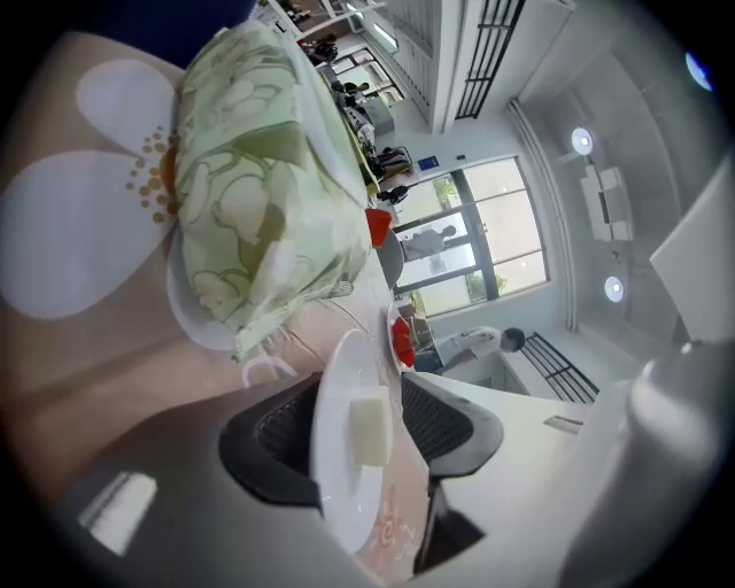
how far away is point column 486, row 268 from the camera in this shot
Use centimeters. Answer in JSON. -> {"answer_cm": 381.4}
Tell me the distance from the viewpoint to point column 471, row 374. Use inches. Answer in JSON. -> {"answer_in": 157.0}
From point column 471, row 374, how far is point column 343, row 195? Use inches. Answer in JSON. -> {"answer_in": 210.6}
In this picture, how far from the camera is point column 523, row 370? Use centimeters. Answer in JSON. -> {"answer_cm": 287.9}
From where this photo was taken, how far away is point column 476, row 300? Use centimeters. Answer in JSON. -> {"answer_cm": 409.0}
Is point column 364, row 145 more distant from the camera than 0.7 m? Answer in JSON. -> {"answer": true}
